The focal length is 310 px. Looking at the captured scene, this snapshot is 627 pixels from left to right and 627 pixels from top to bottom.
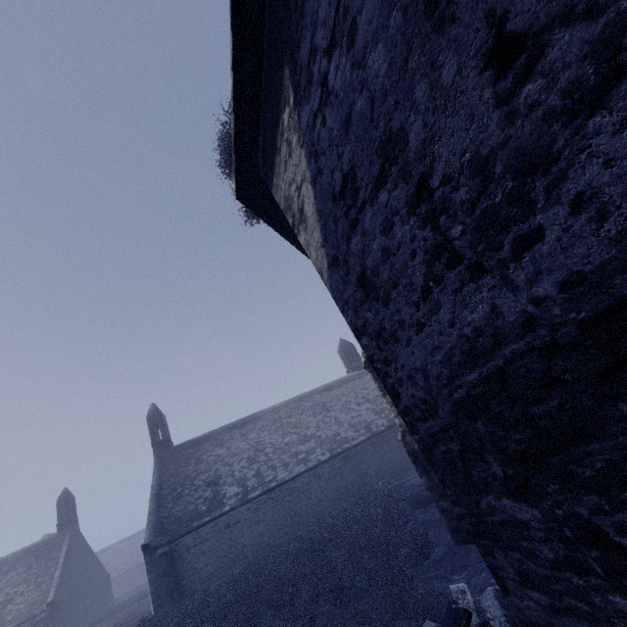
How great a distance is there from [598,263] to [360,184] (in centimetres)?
218

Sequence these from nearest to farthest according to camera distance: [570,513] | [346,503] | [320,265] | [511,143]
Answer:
[511,143]
[570,513]
[320,265]
[346,503]

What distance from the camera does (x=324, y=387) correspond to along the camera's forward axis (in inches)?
1204

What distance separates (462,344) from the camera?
8.63 ft

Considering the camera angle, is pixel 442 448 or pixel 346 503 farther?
pixel 346 503

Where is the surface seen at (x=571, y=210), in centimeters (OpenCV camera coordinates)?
(140, -56, 170)

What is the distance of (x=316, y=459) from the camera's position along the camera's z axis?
2120 cm

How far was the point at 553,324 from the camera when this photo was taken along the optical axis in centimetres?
195

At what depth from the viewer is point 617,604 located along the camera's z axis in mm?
2088

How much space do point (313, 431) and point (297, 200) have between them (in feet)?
73.0

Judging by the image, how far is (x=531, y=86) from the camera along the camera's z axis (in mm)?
1705

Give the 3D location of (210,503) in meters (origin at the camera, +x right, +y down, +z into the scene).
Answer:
(-6.39, 11.73, 19.39)

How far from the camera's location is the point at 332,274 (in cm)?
436

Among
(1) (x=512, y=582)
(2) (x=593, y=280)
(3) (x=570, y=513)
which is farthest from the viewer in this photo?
(1) (x=512, y=582)

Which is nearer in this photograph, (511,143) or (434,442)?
(511,143)

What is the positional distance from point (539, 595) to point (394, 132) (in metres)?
4.09

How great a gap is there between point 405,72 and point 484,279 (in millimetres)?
1687

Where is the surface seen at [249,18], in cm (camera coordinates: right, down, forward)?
(-78, -359, 381)

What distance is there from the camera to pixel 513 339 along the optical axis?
2.21m

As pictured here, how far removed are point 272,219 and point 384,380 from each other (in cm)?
431

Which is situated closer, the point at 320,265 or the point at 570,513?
the point at 570,513

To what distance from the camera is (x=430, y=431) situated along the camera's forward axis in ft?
11.0

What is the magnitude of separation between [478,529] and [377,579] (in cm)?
391
